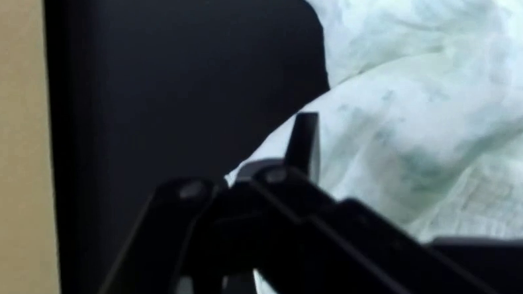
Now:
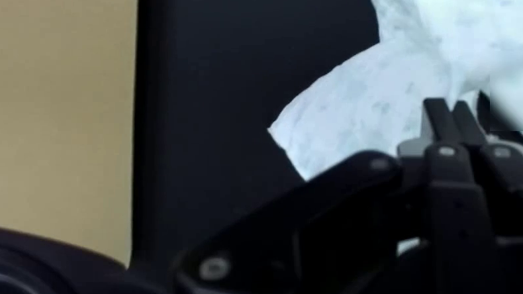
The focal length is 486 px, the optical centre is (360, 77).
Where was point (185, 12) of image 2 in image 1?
[122, 156]
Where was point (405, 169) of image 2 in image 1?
on the gripper
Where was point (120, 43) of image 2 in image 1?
[36, 203]
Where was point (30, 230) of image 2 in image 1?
out of view
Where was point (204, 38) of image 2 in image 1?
[151, 185]
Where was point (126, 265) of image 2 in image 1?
out of view
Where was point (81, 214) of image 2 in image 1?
out of view
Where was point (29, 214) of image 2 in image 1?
out of view
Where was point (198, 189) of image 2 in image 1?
out of view
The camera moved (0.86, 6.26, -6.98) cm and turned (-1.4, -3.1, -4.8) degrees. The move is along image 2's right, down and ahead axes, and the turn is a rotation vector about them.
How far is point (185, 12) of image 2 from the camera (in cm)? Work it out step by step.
Match in image 1: (122, 156)
Lens distortion: small
Corrected for the turn = (122, 156) rotated by (1.4, 3.1, 4.8) degrees = (149, 124)
Parallax in y = 124 - 12 = 112 px
Pixels from centre = 124 - 77 = 47 px
Depth = (focal length * move down - pixels from centre * move ahead) / parallax = (486 * 6.26 - 47 * (-6.98)) / 112 = (3042.36 - (-328.06)) / 112 = 3370.42 / 112 = 30.1 cm
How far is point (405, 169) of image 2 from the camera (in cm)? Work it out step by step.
Match in image 1: it moves with the camera, so can't triangulate
Estimated depth: about 12.8 cm
